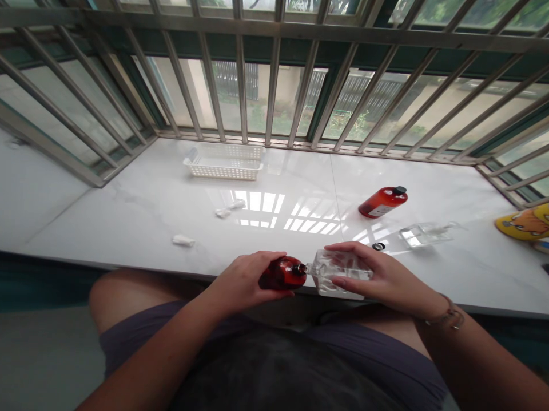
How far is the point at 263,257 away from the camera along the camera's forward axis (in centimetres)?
31.4

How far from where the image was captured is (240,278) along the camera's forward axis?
28.9 cm

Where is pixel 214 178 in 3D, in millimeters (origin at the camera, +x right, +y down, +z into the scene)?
(-214, -125, 608)

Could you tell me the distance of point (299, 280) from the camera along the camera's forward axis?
0.324 m

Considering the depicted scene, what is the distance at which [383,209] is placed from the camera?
1.649ft

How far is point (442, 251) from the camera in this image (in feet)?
1.678

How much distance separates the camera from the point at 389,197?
19.05 inches

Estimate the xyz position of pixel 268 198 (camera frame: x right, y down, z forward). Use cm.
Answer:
(-4.5, -6.5, 120.0)

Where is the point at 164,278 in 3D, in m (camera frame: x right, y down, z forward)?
(-0.353, 0.310, 0.552)

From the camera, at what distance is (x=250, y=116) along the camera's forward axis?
3625 millimetres

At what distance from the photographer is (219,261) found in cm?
44.7

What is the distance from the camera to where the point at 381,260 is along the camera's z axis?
10.74 inches
